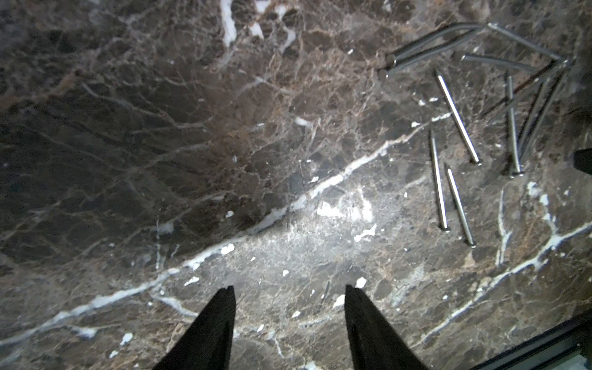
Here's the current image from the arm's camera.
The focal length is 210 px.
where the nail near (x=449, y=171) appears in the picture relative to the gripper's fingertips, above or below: Above
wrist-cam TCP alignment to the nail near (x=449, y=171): Right by 11.6 centimetres, up by 2.5 centimetres
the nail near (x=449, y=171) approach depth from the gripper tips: 7.6 centimetres
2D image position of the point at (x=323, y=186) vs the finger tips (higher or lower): Higher
